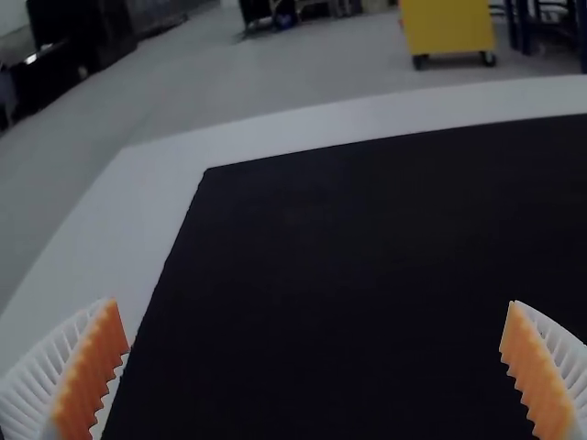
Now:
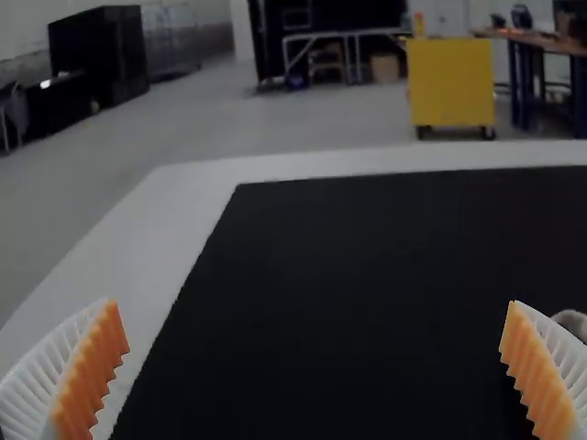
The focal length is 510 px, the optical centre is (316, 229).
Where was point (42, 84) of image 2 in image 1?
[27, 60]
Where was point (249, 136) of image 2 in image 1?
[241, 82]
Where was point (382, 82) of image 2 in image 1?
[371, 12]
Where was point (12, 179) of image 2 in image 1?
[4, 162]
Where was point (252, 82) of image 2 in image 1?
[239, 27]
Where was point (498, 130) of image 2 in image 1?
[498, 55]
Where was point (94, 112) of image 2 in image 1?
[83, 78]
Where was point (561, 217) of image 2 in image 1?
out of view
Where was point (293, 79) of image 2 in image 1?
[281, 18]
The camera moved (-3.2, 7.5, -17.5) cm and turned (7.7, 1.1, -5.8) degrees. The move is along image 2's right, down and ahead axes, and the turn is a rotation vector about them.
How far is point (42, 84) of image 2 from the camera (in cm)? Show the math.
In image 1: (27, 60)
Lens distortion: too large to triangulate
Estimated depth ≈ 642.5 cm
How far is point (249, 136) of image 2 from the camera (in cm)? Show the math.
In image 1: (241, 82)
Lens distortion: too large to triangulate
Estimated depth ≈ 456.5 cm
